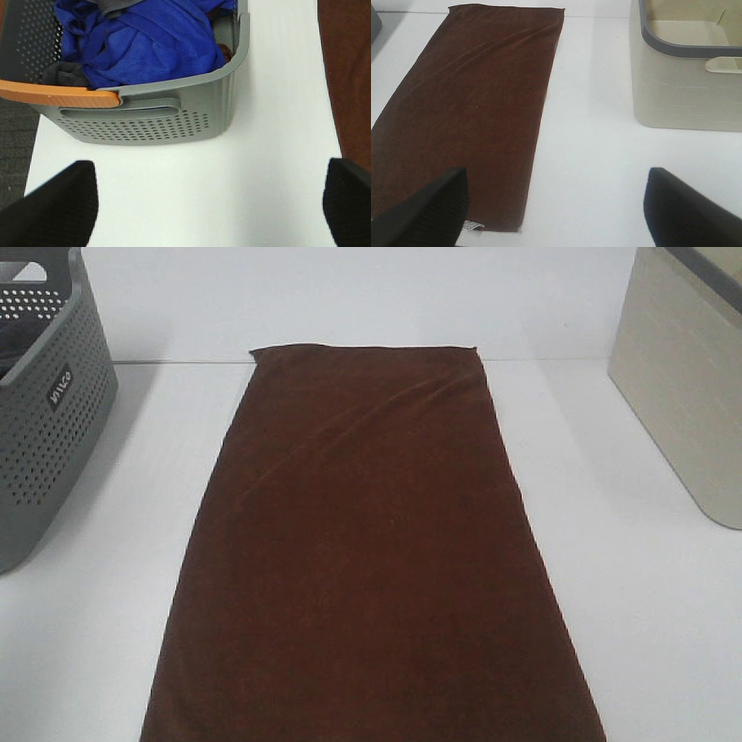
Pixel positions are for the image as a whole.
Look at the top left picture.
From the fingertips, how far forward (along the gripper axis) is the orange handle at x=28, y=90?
185 mm

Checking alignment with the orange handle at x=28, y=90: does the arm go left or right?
left

